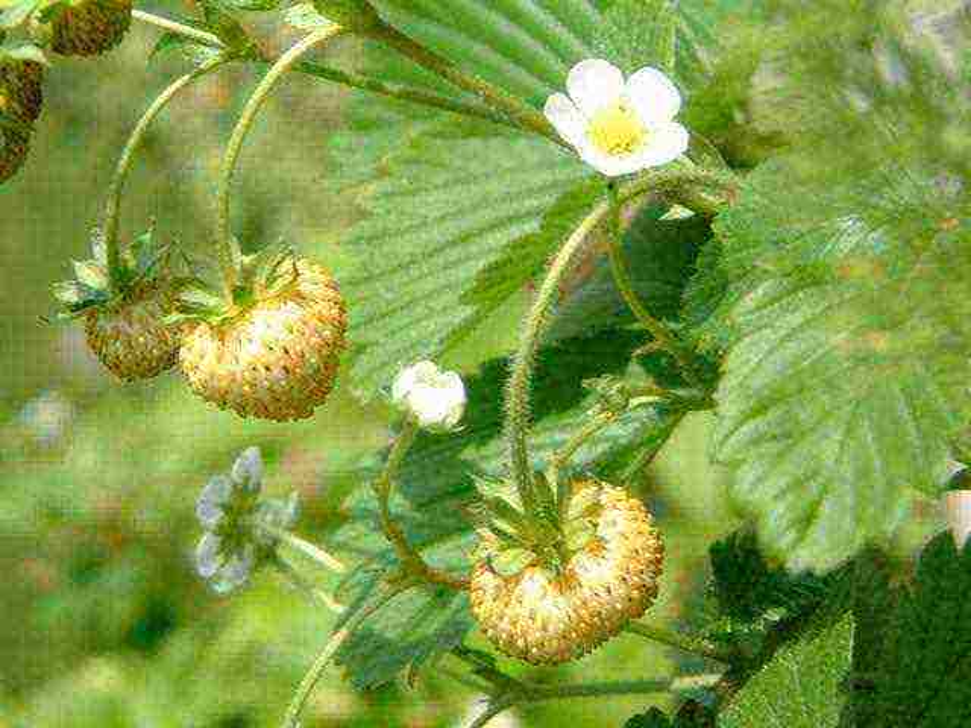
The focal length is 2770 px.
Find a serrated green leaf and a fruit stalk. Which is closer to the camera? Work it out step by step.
Serrated green leaf: at (842, 355), depth ≈ 22.6 cm
Fruit stalk: at (240, 138), depth ≈ 25.4 cm
Comparison: 22.6 < 25.4
Closer to the camera: serrated green leaf
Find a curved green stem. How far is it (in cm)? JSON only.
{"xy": [533, 348], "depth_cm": 25.1}
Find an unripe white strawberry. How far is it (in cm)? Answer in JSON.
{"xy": [571, 580], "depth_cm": 24.8}
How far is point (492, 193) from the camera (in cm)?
31.3
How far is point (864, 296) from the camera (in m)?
0.227
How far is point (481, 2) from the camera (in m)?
0.307
